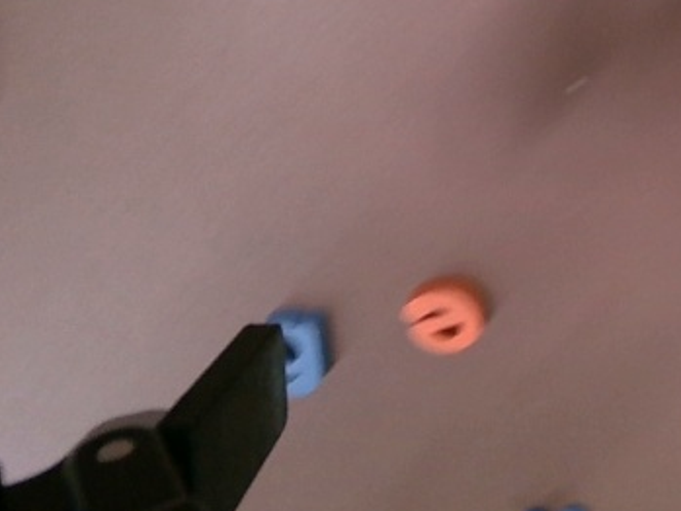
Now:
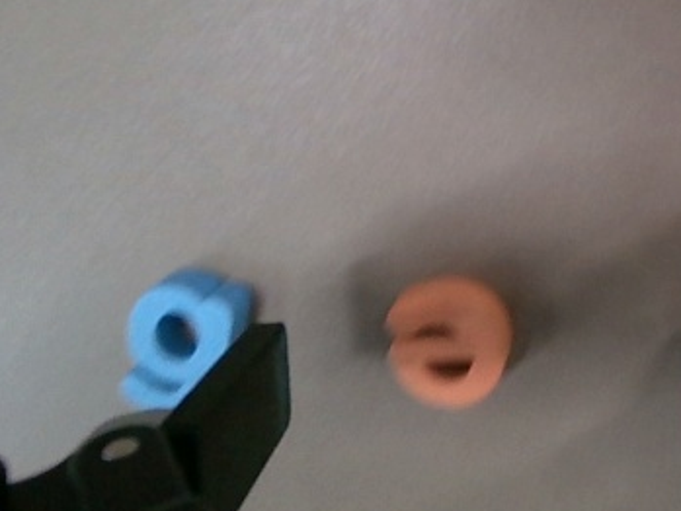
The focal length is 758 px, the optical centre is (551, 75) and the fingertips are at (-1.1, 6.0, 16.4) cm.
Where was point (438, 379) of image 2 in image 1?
[442, 338]
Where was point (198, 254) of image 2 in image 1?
[287, 294]
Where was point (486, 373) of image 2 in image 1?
[473, 330]
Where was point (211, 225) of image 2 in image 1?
[293, 270]
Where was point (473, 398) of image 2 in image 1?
[466, 345]
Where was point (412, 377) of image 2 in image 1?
[425, 340]
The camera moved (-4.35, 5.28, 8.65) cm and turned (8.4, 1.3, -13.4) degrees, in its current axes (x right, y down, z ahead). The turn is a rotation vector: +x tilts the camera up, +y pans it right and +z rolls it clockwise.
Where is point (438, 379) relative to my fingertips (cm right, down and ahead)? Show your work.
Match in image 1: (442, 338)
Lens distortion: small
With the camera's turn undone = (442, 338) rotated by (-8.4, -1.3, 13.4) degrees = (342, 433)
Parallax in x = 342 - 438 = -96 px
Pixels from centre = 342 - 551 = -209 px
Depth = (focal length × move right - pixels from centre × move ahead) / parallax = (758 × (-4.35) - (-209) × 8.65) / (-96) = (-3297.3 - (-1807.85)) / (-96) = -1489.45 / (-96) = 15.5 cm
Right of the camera = (x - centre x) × depth / focal length = (438 - 551) × 15.5 / 758 = -2.3 cm
Down from the camera = (y - centre y) × depth / focal length = (379 - 75) × 15.5 / 758 = 6.2 cm
From the fingertips = (right, down, depth) - fingertips = (-2.3, 6.2, 15.5) - (-1.1, 6.0, 16.4) = (-1.2, 0.2, -0.9) cm
Would the fingertips close on that exact spot? yes
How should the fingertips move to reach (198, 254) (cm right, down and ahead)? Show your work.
Match in image 1: (287, 294)
Lens distortion: small
With the camera's turn undone = (287, 294) rotated by (-8.4, -1.3, 13.4) degrees = (194, 347)
Parallax in y = 347 - 254 = 93 px
Pixels from centre = 347 - 75 = 272 px
Depth = (focal length × move down - pixels from centre × move ahead) / parallax = (758 × 5.28 - 272 × 8.65) / 93 = (4002.24 - 2352.8) / 93 = 1649.44 / 93 = 17.7 cm
Right of the camera = (x - centre x) × depth / focal length = (198 - 551) × 17.7 / 758 = -8.2 cm
Down from the camera = (y - centre y) × depth / focal length = (254 - 75) × 17.7 / 758 = 4.2 cm
From the fingertips = (right, down, depth) - fingertips = (-8.2, 4.2, 17.7) - (-1.1, 6.0, 16.4) = (-7.1, -1.8, 1.3) cm
Would the fingertips close on that exact spot? no
